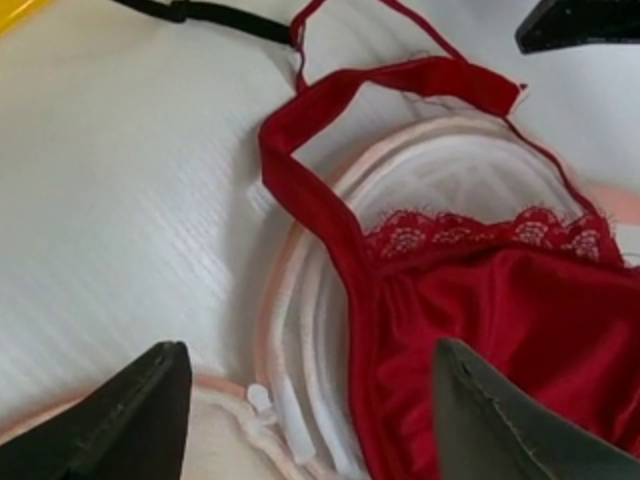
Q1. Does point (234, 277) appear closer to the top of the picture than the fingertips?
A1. yes

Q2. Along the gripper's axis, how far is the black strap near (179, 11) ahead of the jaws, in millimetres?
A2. around 157 millimetres

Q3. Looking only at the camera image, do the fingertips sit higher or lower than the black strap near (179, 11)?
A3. lower

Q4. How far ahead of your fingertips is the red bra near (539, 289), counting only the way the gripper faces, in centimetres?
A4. around 11.0 centimetres

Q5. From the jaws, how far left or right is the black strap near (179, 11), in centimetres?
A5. left 4.5 centimetres

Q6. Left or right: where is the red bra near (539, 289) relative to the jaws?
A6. right

